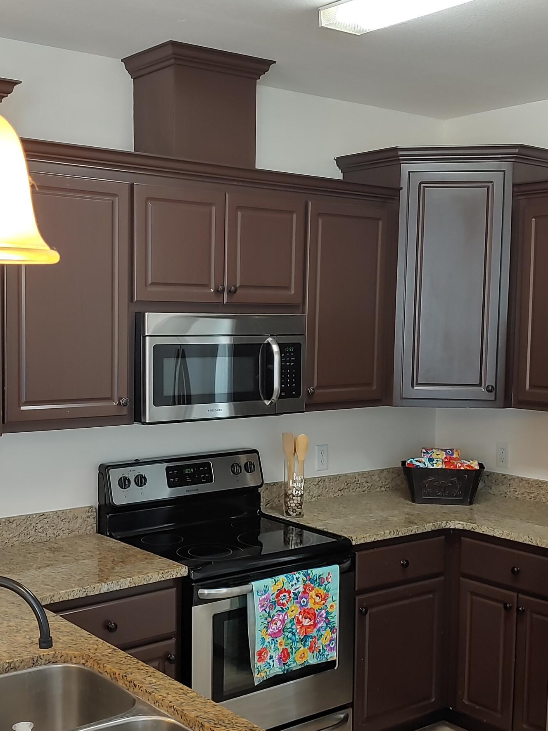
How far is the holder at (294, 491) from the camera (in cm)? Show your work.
Opposite edges: (296, 471), (292, 517)
Physical span ≈ 19.8 cm
Span in the image = √((296 - 292)² + (517 - 471)²) = 46 px
Focal length ≈ 890 px
Depth = focal length · physical span / span in the image = 890 · 19.8 / 46 = 383.1 cm
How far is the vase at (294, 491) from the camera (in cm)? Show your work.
Opposite edges: (295, 470), (293, 517)
Physical span ≈ 20.0 cm
Span in the image = √((295 - 293)² + (517 - 470)²) = 47 px
Depth = focal length · physical span / span in the image = 890 · 20.0 / 47 = 378.7 cm
